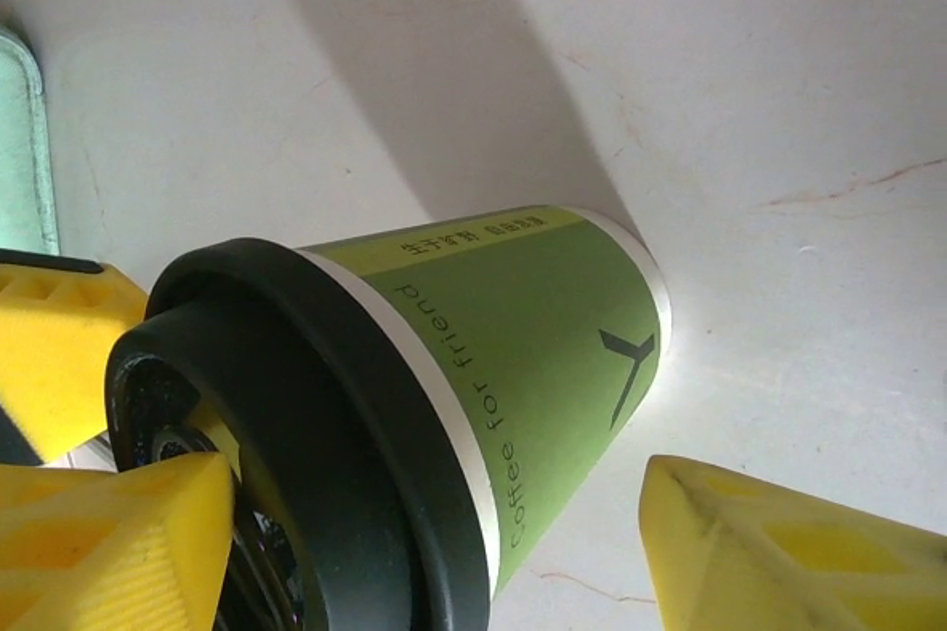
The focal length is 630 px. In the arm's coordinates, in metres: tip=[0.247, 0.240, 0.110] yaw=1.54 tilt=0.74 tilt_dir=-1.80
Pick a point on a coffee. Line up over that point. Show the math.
Coffee: pixel (529, 356)
Where the gripper would land: (440, 486)
Gap right in the image ≈ -0.002 m
Gap up in the image ≈ 0.011 m
Image right, in the arm's axes = (cos(yaw), sin(yaw)) = (cos(1.54), sin(1.54)) = (0.031, 1.000)
Image up, in the arm's axes = (-sin(yaw), cos(yaw)) = (-1.000, 0.031)
Move = gap right · image right + gap up · image up = -0.002 · (0.031, 1.000) + 0.011 · (-1.000, 0.031) = (-0.011, -0.002) m
Goal = tip + move = (0.247, 0.240) + (-0.011, -0.002) = (0.236, 0.238) m
Distance to move = √((-0.011)² + (-0.002)²) = 0.011 m
Lined up to begin with (within 0.02 m)? 0.011 < 0.02, so yes
